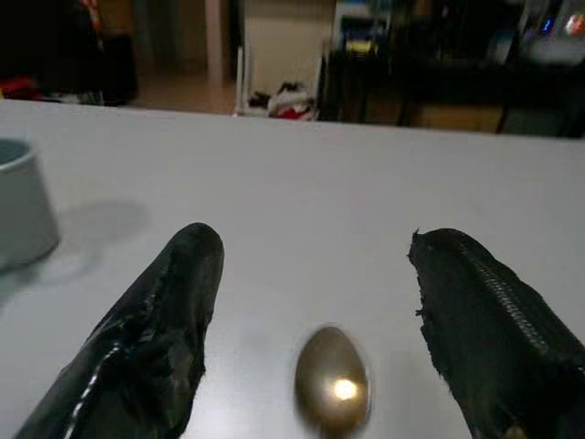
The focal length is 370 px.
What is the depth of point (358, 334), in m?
0.236
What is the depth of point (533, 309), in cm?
6.5
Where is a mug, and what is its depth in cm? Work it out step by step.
Location: (29, 232)
Opposite edges: (29, 145), (29, 262)
Size in pixels = 262 - 145 = 117 px
Real size ≈ 8.8 cm
Distance from the camera = focal length · real size / size in pixels = 370 · 8.8 / 117 = 27.8 cm
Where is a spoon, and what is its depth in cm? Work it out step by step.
Location: (332, 384)
Opposite edges: (295, 382), (368, 382)
Size in pixels = 368 - 295 = 73 px
Real size ≈ 4.1 cm
Distance from the camera = focal length · real size / size in pixels = 370 · 4.1 / 73 = 20.8 cm
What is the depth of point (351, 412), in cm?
19.2
